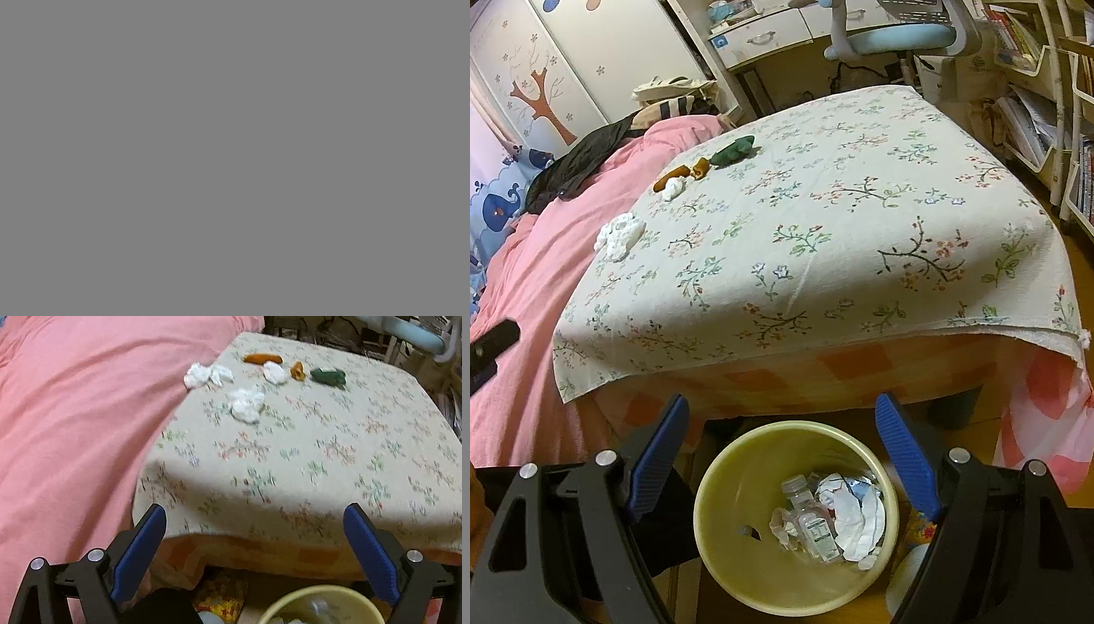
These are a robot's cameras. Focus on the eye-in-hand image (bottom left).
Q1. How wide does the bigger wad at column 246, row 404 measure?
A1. ~0.045 meters

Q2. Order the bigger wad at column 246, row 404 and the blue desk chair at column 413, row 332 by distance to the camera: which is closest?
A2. the bigger wad

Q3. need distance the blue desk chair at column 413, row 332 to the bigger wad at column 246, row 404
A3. ~0.772 meters

